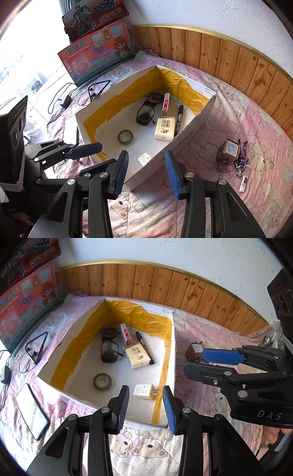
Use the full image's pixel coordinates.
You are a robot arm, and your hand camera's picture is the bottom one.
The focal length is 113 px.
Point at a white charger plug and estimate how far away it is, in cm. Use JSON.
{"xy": [144, 391], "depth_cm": 24.1}
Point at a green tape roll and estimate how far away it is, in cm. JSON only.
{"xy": [102, 381], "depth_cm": 26.3}
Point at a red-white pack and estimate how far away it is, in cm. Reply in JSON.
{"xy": [126, 334], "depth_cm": 32.9}
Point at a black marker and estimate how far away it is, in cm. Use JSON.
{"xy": [144, 349], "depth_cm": 32.5}
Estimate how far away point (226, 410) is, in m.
0.258
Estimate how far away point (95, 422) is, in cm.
6.2
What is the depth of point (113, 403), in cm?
8.8
